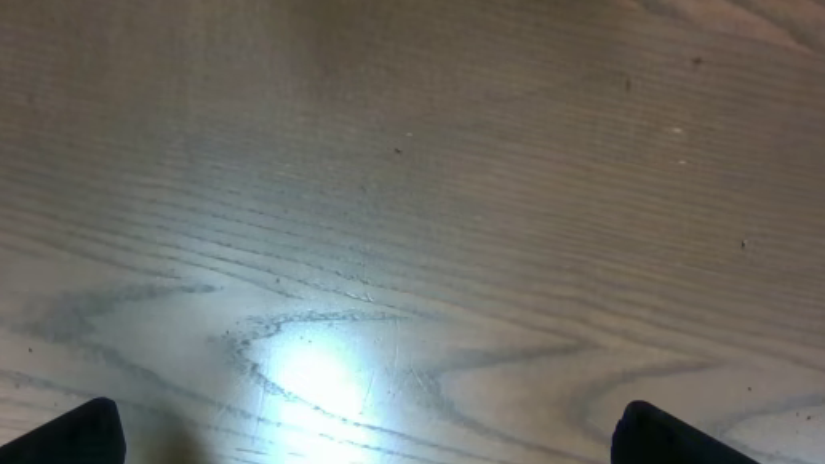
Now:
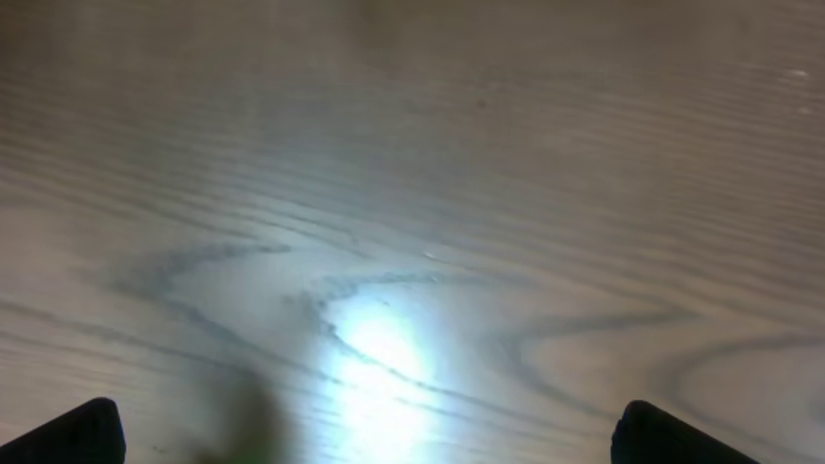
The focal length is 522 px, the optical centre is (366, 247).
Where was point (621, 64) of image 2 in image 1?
[524, 117]
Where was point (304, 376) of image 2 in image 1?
[228, 416]
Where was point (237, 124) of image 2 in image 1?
[159, 165]
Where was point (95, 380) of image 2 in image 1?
[1, 427]
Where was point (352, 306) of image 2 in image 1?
[276, 344]
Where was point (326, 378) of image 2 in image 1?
[251, 417]
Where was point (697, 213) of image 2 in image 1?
[597, 253]
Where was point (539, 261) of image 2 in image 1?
[456, 298]
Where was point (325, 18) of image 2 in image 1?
[247, 66]
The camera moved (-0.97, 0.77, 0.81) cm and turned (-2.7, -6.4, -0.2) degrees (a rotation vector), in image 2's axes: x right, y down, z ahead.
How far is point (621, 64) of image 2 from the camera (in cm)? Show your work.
Same point in image 1: (524, 117)
Lens distortion: small
With the camera's turn undone = (524, 117) rotated by (2.7, 6.4, 0.2) degrees = (593, 85)
Disparity in x = 593 − 621 = -28 px
Pixels from centre = 593 − 366 = 227 px
Depth = (focal length × move right − pixels from centre × move ahead) ÷ disparity = (522 × (-0.97) − 227 × 0.81) ÷ (-28) = (-506.34 − 183.87) ÷ (-28) = -690.21 ÷ (-28) = 24.7 cm
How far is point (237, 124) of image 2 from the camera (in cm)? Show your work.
Same point in image 1: (159, 165)
Lens distortion: small
With the camera's turn undone = (159, 165) rotated by (2.7, 6.4, 0.2) degrees = (223, 142)
Disparity in y = 142 − 124 = 18 px
Pixels from centre = 142 − 247 = -105 px
Depth = (focal length × move down − pixels from centre × move ahead) ÷ disparity = (522 × 0.77 − (-105) × 0.81) ÷ 18 = (401.94 − (-85.05)) ÷ 18 = 486.99 ÷ 18 = 27.1 cm
